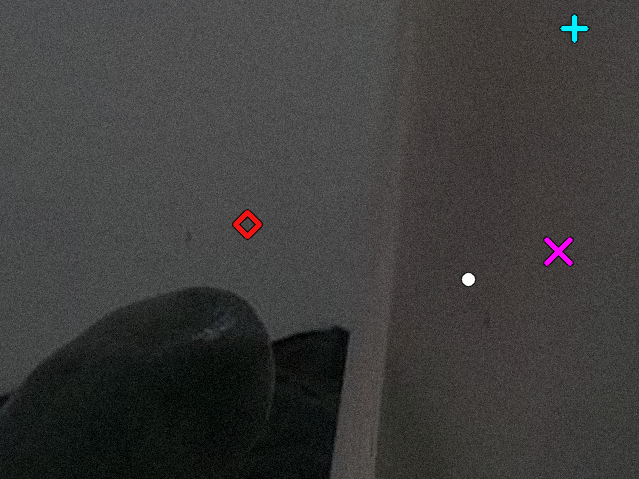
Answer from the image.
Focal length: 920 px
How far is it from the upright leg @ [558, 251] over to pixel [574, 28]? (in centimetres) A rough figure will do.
Roughly 2 centimetres
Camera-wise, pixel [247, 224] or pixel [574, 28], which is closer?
Pixel [574, 28]
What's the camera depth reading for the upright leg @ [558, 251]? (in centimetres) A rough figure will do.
Roughly 10 centimetres
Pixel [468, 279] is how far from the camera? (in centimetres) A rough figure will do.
Roughly 10 centimetres
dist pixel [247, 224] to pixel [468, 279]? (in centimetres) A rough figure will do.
Roughly 75 centimetres
